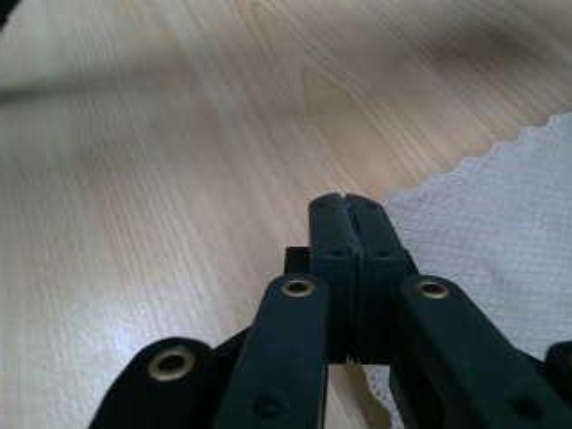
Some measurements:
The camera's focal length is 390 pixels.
Would you say the point at (558, 263) lies more than 30 cm from where the camera is?
nope
Would you say the point at (476, 301) lies more than 6.2 cm from where the camera is?
yep
Would you say the point at (422, 170) lies more than 20 cm from where the camera is?
nope
Would you say the point at (515, 288) lies more than 7.7 cm from where the camera is?
yep
